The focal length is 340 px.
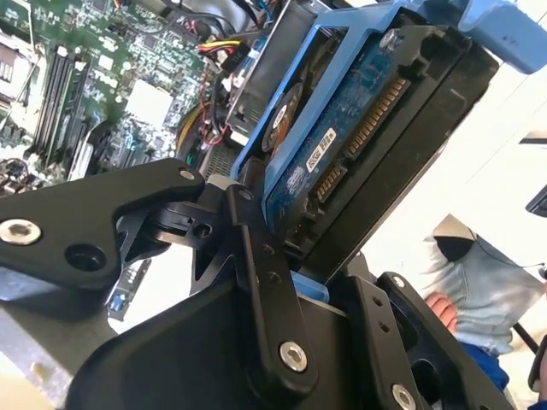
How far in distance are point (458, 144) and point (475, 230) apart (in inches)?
11.37

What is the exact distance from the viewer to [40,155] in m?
0.445

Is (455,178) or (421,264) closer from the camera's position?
(455,178)

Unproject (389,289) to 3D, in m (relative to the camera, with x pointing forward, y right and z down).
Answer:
(0.117, 0.041, 0.030)

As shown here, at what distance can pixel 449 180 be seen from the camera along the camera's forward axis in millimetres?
501

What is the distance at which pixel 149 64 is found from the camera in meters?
0.391

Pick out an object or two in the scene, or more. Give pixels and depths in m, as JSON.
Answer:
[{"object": "disk", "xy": [376, 145], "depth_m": 0.096}]

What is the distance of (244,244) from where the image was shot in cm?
9.0

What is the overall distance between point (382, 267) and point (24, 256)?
23.29 inches

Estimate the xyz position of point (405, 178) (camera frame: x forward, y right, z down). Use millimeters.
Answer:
(95, 38, -7)

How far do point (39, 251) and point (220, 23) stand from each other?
0.378 m

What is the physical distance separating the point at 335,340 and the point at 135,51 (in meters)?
0.401

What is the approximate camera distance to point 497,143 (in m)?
0.470

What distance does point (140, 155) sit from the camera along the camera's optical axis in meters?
0.447

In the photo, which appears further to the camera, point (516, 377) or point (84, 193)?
point (516, 377)

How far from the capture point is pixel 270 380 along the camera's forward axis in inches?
2.38

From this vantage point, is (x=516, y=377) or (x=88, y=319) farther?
(x=516, y=377)

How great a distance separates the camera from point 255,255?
8.8cm
